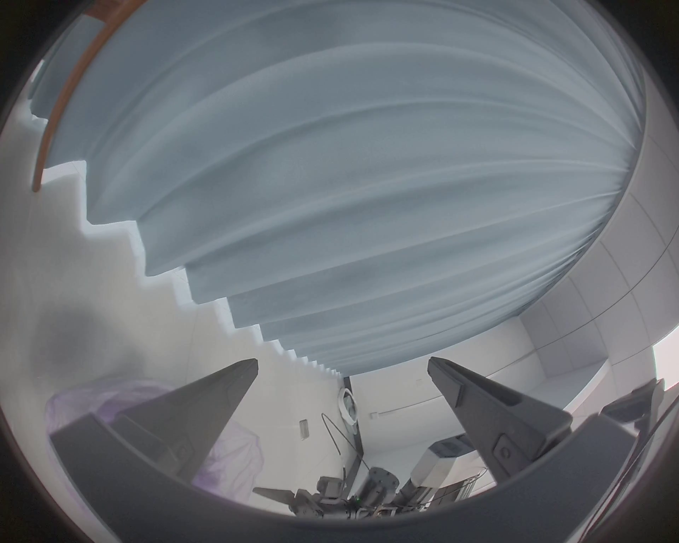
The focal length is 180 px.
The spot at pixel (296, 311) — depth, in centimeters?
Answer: Depth: 60.7 centimeters.
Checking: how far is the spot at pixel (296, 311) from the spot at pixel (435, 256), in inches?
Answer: They're about 19.8 inches apart.
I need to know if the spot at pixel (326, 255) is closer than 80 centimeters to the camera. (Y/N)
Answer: Y
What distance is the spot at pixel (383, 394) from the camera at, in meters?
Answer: I'd say 2.043 meters.
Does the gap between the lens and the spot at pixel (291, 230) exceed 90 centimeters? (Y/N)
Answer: N
